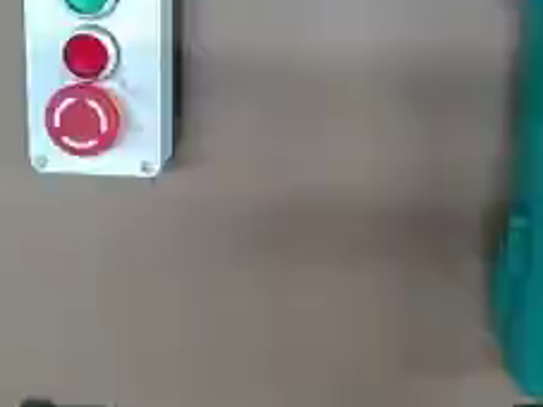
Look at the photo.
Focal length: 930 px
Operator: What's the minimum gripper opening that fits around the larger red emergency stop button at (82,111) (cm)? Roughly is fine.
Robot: 4 centimeters
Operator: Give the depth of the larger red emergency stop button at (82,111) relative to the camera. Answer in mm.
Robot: 481 millimeters
